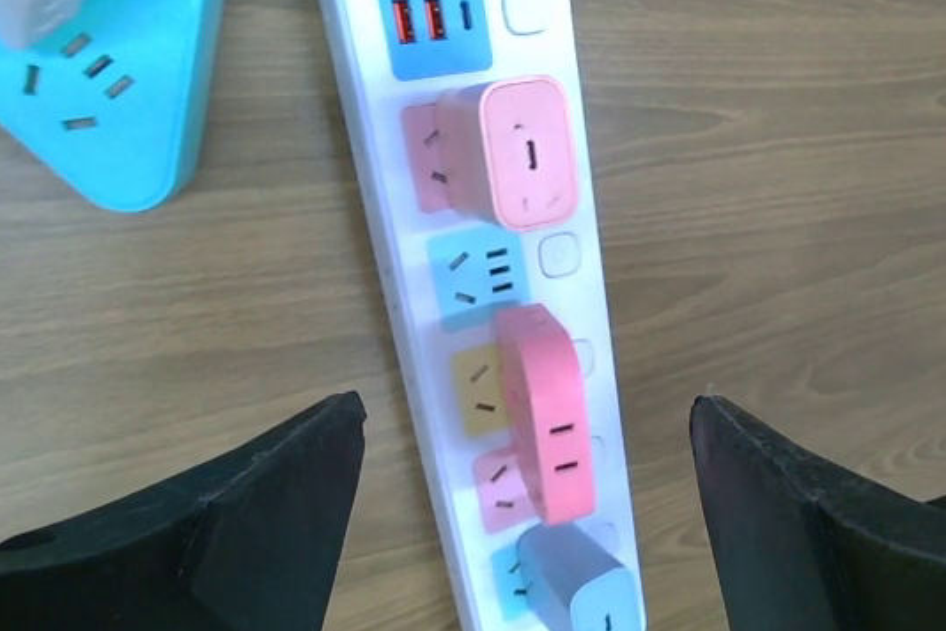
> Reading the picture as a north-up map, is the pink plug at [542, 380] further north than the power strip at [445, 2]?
no
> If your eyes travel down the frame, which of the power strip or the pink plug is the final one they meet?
the pink plug
